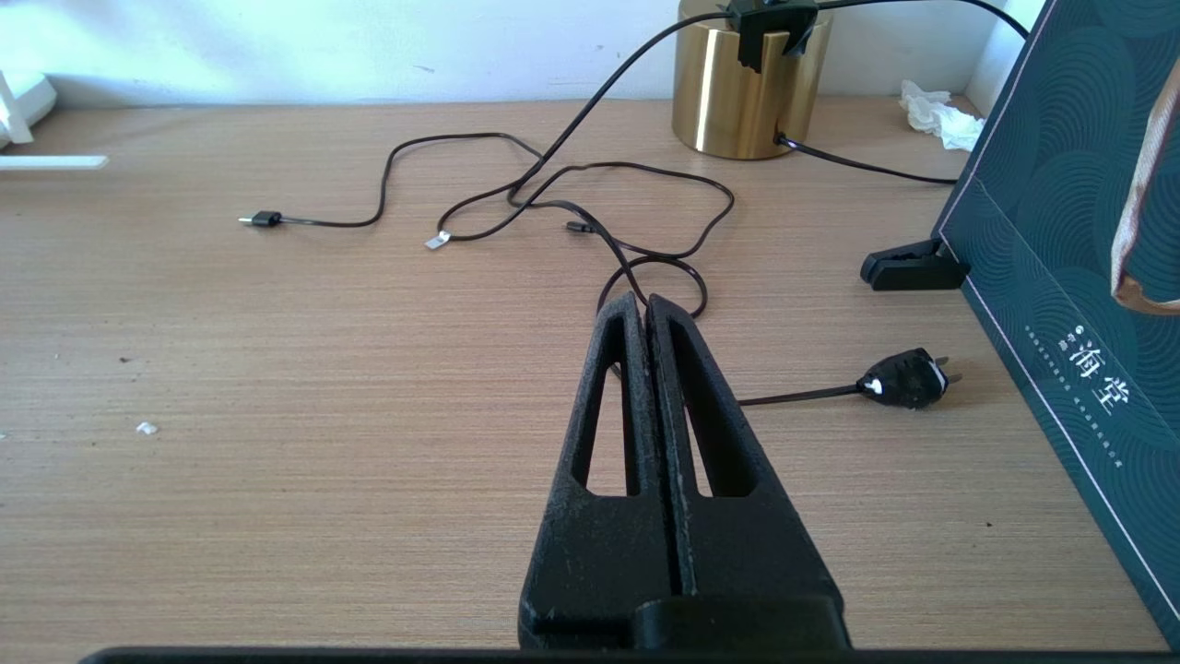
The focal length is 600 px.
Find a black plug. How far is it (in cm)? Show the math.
Location: (907, 381)
Edge pixels: (896, 355), (922, 408)
Size in the image = √((922 − 896)² + (408 − 355)²) = 59 px
True size ≈ 3.2 cm
Depth = focal length × true size / size in the image = 600 × 3.2 / 59 = 32.5 cm
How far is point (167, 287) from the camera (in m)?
0.413
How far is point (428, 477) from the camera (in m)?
0.309
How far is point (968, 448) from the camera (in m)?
0.317
